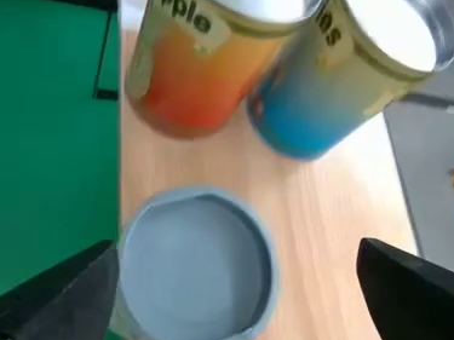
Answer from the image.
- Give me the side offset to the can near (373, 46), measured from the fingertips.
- 5.2 cm to the right
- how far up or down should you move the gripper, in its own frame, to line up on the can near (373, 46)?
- 5.7 cm up
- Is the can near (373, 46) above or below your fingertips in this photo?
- above
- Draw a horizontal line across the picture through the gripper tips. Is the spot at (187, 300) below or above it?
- below
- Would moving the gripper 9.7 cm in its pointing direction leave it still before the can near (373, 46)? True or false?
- false
